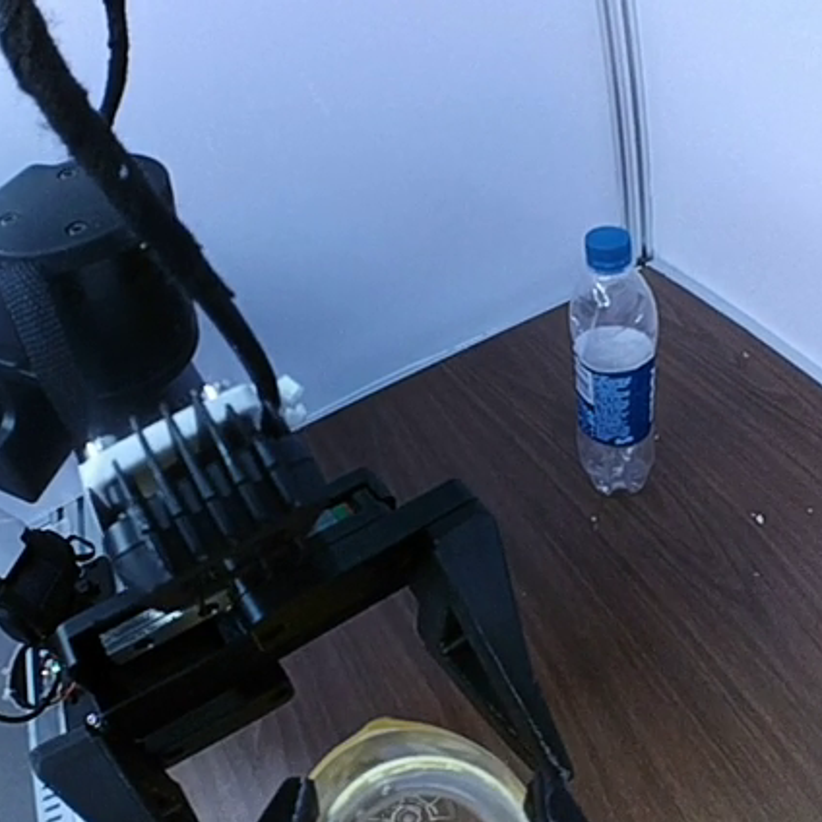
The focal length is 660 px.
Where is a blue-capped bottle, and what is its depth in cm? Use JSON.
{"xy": [613, 305], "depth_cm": 41.0}
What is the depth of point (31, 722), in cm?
50.8
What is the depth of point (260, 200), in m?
0.586
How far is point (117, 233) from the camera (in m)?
0.145
